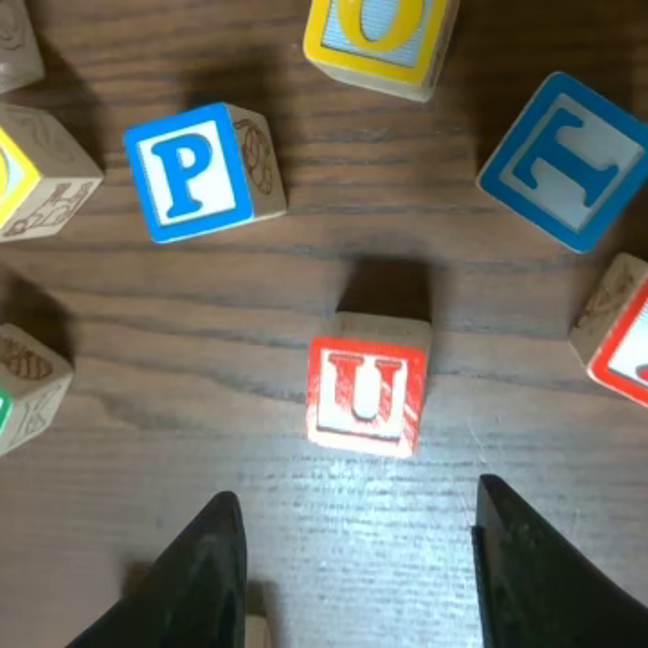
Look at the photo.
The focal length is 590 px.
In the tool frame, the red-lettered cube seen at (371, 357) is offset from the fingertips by 0.7 centimetres to the right, 0.1 centimetres up and 6.0 centimetres forward.
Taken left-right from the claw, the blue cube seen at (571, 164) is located 5.1 centimetres to the right.
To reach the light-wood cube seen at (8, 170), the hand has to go left.
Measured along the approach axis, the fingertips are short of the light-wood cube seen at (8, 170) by 8.9 centimetres.
